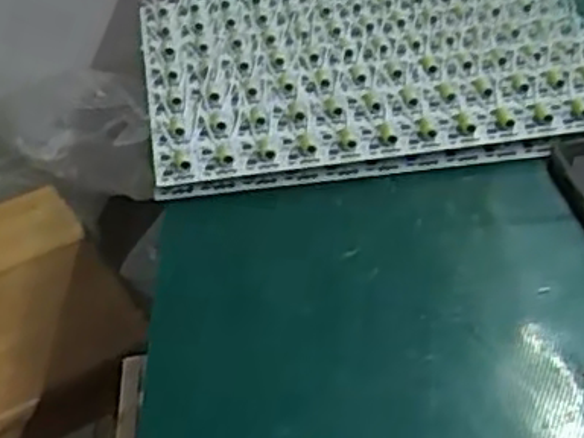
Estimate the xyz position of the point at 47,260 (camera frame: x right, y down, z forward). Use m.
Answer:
(-0.207, 0.035, 0.759)

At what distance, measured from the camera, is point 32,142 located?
1436 millimetres

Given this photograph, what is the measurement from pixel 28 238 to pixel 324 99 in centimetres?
39.2

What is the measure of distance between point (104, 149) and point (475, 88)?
903mm

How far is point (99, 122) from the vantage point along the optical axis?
4.558ft

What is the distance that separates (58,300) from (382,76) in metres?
0.35

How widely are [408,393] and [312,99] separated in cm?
21.5

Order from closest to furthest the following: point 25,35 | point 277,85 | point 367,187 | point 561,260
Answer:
point 561,260 < point 367,187 < point 277,85 < point 25,35

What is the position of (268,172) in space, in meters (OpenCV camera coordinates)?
(-0.013, -0.025, 0.472)

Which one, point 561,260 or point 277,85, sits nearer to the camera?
point 561,260

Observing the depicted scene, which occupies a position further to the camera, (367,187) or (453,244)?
(367,187)

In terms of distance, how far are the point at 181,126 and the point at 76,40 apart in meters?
1.05

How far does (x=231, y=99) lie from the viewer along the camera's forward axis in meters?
0.53

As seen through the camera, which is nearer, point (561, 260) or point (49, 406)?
point (561, 260)

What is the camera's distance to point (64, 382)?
67.8cm

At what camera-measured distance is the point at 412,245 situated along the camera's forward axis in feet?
1.40

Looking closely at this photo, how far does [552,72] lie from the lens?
526 millimetres

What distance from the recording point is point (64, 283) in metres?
0.74

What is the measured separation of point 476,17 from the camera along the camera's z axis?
1.923 ft

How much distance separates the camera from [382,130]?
0.49 metres

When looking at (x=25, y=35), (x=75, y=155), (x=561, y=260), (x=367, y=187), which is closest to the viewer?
(x=561, y=260)

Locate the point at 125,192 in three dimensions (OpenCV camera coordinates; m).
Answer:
(-0.258, -0.041, 1.382)

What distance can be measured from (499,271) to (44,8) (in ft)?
4.06
